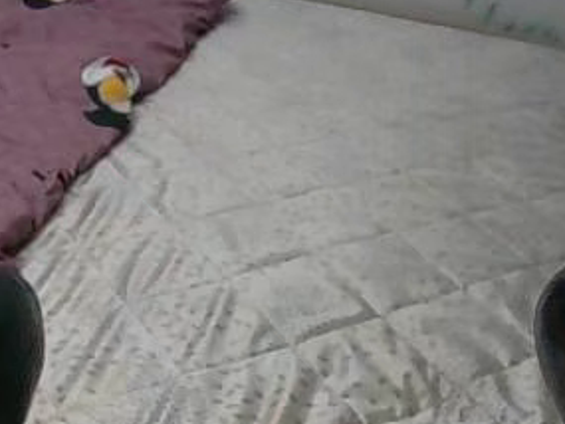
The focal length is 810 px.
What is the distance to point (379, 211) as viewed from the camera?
0.83m

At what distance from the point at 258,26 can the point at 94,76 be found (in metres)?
0.36

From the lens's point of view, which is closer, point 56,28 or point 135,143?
point 135,143

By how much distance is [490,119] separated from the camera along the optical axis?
1.04 m

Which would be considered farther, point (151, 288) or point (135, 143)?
point (135, 143)

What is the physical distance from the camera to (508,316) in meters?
0.71

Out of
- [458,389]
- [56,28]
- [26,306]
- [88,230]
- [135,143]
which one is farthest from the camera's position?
[56,28]

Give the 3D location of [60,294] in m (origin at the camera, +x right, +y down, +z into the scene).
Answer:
(-0.186, 0.069, 0.660)

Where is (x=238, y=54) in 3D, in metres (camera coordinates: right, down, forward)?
(-0.061, -0.213, 1.111)

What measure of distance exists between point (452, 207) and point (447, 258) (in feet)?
0.32

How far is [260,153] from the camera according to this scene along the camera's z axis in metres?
0.90

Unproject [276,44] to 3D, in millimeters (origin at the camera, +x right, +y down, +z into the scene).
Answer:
(-10, -236, 1161)

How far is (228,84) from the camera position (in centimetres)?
102.9

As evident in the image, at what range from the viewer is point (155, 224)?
75.9 cm

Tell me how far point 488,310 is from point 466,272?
0.05 meters

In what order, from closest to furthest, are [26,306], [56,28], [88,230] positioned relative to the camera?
1. [26,306]
2. [88,230]
3. [56,28]

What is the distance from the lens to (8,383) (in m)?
0.09

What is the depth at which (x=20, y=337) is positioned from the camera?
0.09 m

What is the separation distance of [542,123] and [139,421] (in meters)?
0.70

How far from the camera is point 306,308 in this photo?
0.68 m

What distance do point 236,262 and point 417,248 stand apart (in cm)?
17.8

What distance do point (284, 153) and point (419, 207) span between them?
162 mm

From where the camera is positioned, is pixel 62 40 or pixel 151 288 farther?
pixel 62 40
